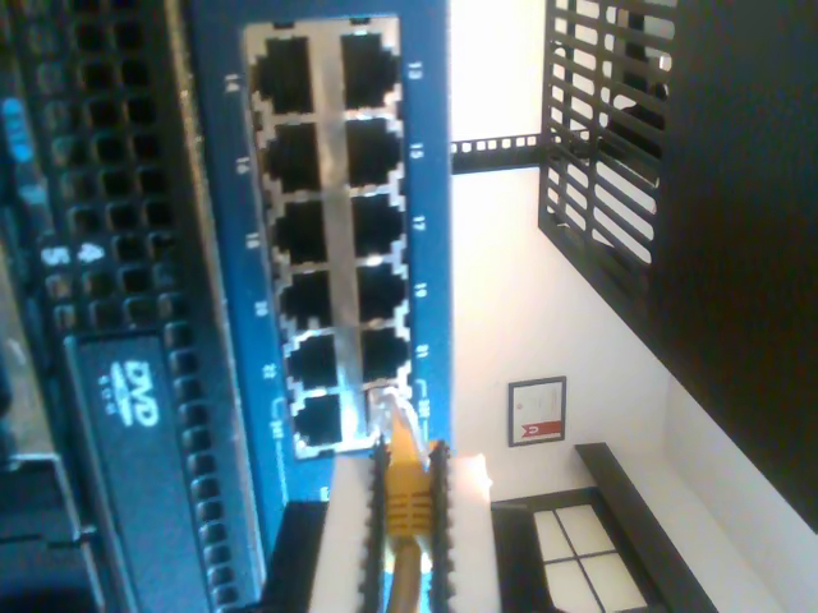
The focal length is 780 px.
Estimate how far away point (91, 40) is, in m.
0.115
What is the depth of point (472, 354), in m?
3.081
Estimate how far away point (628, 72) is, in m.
0.408
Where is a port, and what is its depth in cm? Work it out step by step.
Location: (373, 147)
Edge pixels: (371, 120), (375, 184)
Size in pixels = √((375 − 371)² + (184 − 120)²) = 64 px
Real size ≈ 1.1 cm
Depth = focal length × real size ÷ size in pixels = 780 × 1.1 ÷ 64 = 13.4 cm
